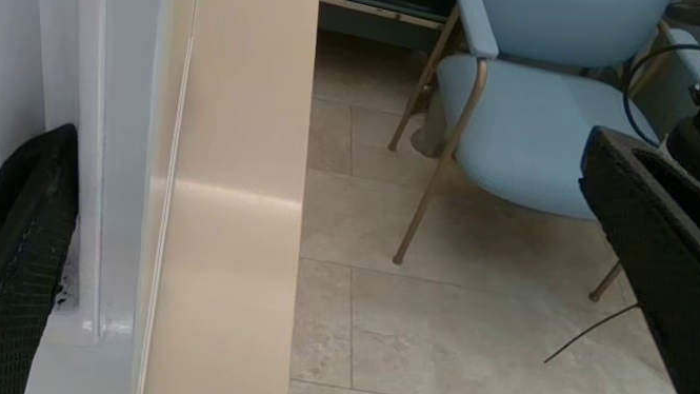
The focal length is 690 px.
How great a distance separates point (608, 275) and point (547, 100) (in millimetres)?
558

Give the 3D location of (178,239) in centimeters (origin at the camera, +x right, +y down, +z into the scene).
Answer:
(-10.3, 2.5, 40.7)

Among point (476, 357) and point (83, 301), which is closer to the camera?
point (83, 301)

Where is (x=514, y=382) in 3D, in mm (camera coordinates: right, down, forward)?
(372, 423, 1625)

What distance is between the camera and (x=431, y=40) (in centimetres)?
219.0

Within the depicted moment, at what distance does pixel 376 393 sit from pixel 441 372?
0.179 m

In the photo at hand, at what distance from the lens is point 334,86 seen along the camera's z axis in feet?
7.400

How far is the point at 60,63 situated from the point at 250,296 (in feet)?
0.963

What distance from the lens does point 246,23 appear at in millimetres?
613

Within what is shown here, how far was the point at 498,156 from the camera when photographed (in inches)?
56.81

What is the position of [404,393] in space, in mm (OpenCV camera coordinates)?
(116, 421, 1510)

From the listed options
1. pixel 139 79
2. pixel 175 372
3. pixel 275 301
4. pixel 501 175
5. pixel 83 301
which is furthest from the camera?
pixel 501 175

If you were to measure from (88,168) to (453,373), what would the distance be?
154.9 cm

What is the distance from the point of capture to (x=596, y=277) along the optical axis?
6.507 ft

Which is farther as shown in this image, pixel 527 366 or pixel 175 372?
pixel 527 366

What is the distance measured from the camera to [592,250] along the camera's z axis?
2.055 meters

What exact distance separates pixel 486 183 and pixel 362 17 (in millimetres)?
952

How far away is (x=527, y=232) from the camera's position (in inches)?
79.91

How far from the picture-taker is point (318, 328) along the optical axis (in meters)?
1.560

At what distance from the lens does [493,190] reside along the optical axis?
57.21 inches

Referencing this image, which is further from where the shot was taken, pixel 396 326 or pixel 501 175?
pixel 396 326

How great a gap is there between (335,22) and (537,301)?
1050mm

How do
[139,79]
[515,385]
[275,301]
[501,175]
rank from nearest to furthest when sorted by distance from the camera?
[139,79] < [275,301] < [501,175] < [515,385]
